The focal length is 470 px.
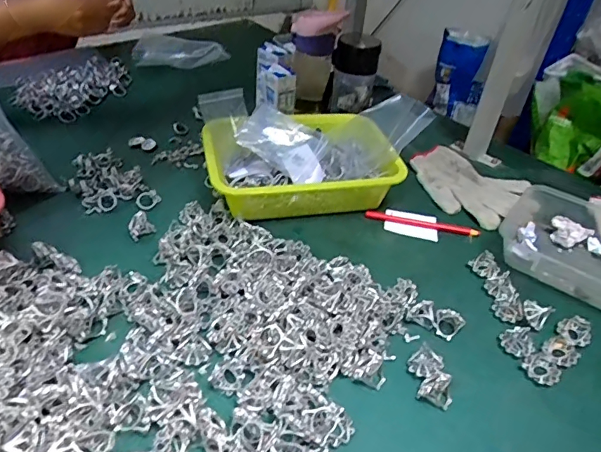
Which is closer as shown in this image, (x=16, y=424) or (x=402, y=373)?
(x=16, y=424)

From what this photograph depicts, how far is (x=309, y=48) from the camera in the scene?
34.11 inches

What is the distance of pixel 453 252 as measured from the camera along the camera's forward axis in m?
0.651

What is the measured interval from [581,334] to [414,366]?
0.202 metres

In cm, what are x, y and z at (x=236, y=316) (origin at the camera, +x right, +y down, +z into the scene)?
(-6.4, 9.1, 47.8)

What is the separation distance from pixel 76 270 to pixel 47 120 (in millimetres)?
402

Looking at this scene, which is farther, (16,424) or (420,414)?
(420,414)

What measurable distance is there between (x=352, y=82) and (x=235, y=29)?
2.470 feet

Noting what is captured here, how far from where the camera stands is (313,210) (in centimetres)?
68.2

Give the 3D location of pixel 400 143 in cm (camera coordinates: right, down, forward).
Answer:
(15.5, -12.9, 73.7)

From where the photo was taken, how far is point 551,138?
161.8 cm

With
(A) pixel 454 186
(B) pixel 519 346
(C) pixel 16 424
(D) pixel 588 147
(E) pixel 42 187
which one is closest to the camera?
(C) pixel 16 424

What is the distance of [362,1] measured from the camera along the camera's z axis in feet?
3.148

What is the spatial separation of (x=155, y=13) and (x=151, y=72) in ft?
4.900

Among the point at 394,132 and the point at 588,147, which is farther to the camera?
the point at 588,147

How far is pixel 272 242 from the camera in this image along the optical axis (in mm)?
594

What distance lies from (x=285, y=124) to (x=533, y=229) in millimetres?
395

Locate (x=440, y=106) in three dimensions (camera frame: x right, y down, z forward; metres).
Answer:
(0.807, -0.686, 2.736)

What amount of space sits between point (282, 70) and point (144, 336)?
0.528m

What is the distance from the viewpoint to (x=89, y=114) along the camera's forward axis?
85.3cm

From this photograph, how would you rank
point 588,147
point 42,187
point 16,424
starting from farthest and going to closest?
1. point 588,147
2. point 42,187
3. point 16,424

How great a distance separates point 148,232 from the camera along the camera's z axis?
0.618 metres

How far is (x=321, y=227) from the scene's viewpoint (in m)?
0.669
